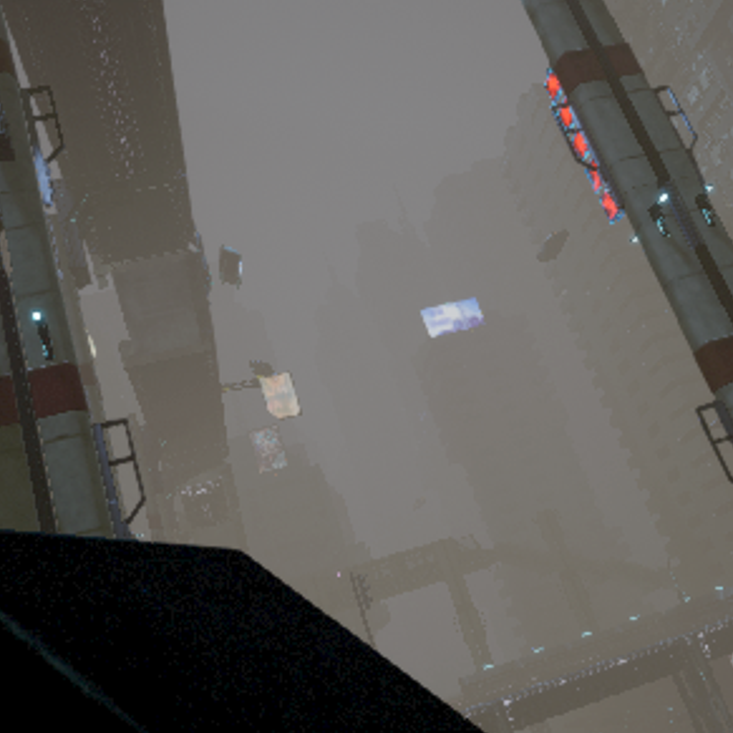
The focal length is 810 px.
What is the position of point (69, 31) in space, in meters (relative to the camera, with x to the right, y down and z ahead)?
(-11.55, -12.87, 32.66)

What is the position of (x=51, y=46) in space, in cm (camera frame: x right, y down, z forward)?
(-1237, -1242, 3299)

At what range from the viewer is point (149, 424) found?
198 feet

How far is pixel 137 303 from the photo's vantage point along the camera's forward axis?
162 feet

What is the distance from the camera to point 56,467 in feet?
51.9

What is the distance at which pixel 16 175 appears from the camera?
18672mm

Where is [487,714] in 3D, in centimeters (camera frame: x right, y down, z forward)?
(725, 2091, 4661)

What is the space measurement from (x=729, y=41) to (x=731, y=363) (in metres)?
67.3

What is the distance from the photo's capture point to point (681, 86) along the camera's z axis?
81.7 meters

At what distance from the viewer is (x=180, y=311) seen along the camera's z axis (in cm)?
5054

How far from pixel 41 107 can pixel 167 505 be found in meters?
39.5

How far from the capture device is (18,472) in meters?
15.7

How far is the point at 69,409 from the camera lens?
16348 mm

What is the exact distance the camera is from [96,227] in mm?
43455
